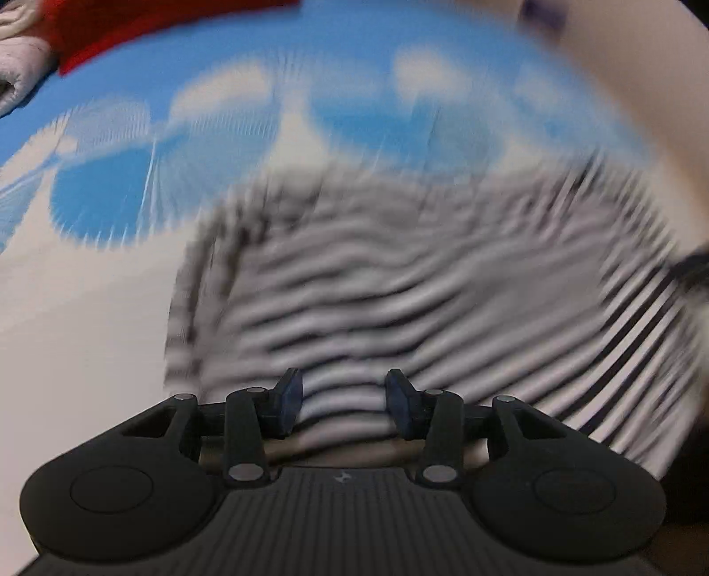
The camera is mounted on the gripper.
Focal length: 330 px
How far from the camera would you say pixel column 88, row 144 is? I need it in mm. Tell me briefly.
Estimated at 262 millimetres.

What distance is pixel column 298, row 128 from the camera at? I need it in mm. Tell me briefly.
I'd estimate 302 millimetres.

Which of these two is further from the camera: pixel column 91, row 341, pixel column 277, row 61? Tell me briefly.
It's pixel column 277, row 61.

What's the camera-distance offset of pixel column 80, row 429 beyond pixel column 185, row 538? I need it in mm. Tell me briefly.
Something like 106 millimetres.

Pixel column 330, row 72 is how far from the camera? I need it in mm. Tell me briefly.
About 378 millimetres.

